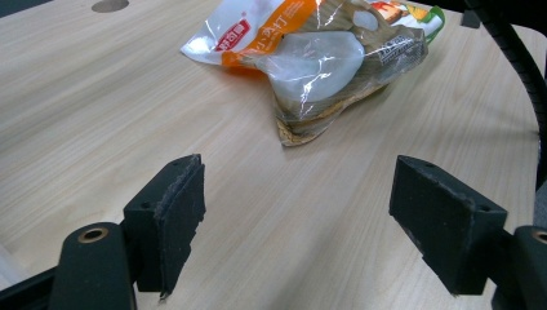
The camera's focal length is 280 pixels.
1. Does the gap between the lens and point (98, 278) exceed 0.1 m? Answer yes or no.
No.
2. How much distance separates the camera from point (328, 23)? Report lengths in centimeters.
25.6
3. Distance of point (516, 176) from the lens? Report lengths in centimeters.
20.0
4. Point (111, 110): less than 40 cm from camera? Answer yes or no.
Yes.
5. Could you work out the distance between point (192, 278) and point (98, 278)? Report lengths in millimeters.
115
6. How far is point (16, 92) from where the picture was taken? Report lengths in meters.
0.264
